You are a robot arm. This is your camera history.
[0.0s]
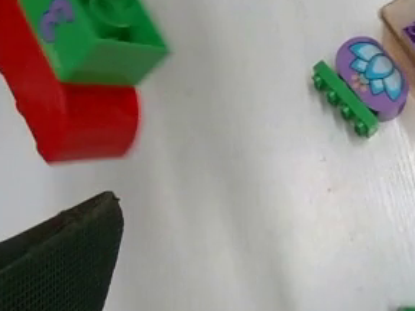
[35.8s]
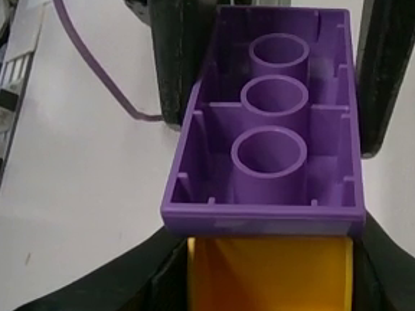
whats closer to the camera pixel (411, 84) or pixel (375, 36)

pixel (375, 36)

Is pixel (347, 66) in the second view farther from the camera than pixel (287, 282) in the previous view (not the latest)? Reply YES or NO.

NO

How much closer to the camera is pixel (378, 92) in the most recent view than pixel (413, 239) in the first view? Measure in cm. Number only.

30

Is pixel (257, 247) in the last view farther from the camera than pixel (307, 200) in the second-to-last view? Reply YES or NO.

NO

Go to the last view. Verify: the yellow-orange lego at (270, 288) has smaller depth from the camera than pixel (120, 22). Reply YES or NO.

YES

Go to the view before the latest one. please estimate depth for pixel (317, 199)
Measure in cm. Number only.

43

